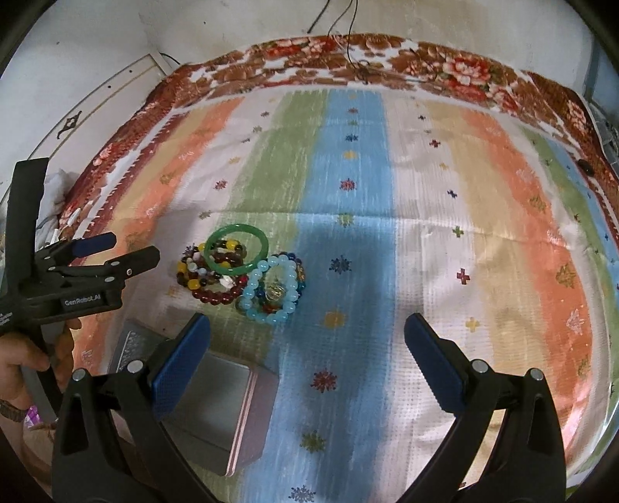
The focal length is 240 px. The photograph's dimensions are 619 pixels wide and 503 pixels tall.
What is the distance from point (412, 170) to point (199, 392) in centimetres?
35.2

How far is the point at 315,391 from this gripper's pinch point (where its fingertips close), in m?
0.102

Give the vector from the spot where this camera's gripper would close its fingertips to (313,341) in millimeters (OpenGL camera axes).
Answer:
(3, -48, -80)

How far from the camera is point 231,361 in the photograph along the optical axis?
0.142m

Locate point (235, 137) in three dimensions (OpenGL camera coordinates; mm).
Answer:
(-145, 220, -411)

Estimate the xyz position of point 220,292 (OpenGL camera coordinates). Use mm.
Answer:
(-98, -47, -247)

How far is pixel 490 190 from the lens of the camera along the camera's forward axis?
10.61 inches

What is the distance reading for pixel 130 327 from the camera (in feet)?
0.559

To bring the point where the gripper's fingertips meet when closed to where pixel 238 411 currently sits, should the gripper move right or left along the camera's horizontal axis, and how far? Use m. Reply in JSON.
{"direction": "left", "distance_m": 0.047}

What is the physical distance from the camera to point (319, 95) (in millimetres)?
468

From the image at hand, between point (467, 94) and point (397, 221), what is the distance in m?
0.577

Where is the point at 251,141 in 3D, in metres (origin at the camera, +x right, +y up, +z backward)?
(-0.106, 0.199, -0.393)

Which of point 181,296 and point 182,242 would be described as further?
point 182,242

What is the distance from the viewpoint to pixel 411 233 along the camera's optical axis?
253 mm

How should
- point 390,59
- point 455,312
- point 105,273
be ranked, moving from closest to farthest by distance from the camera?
point 105,273
point 455,312
point 390,59

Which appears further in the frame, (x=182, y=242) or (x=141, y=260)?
(x=182, y=242)

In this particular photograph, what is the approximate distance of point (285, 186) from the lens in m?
0.317

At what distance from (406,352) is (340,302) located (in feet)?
0.265

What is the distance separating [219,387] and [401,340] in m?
0.158

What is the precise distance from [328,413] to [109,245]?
28.2 cm

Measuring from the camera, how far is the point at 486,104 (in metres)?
0.430

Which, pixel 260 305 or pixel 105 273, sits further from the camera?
pixel 260 305

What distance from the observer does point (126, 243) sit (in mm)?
305

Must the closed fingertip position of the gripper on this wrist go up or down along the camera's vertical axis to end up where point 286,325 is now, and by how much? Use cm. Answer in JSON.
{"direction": "down", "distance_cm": 3.6}

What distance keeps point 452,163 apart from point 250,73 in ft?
2.303

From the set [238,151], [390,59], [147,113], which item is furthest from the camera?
[147,113]

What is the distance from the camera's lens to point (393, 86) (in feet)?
1.559
